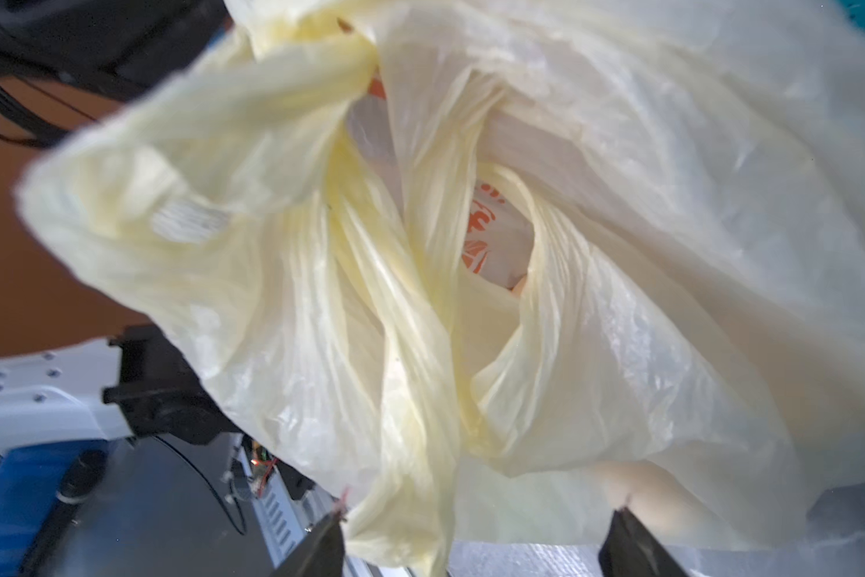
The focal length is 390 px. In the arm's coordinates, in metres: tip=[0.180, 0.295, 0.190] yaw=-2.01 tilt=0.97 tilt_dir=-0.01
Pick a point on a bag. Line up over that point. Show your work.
Bag: at (828, 258)
Spot straight below the gripper: (630, 505)
Error right in the image ~ 0.081 m
Error up in the image ~ 0.054 m
Image right, in the arm's axes = (cos(yaw), sin(yaw)) = (cos(-2.01), sin(-2.01)) = (-0.425, -0.905)
Image up, in the arm's axes = (-sin(yaw), cos(yaw)) = (0.905, -0.425)
Move = error right * image right + error up * image up = 0.081 * (-0.425, -0.905) + 0.054 * (0.905, -0.425) = (0.014, -0.096) m
New position = tip + move = (0.180, 0.295) + (0.014, -0.096) = (0.194, 0.199) m
Length of the move = sqrt(0.014**2 + (-0.096)**2) = 0.097 m
Lined up before moving (within 0.02 m)? 0.097 >= 0.02, so no
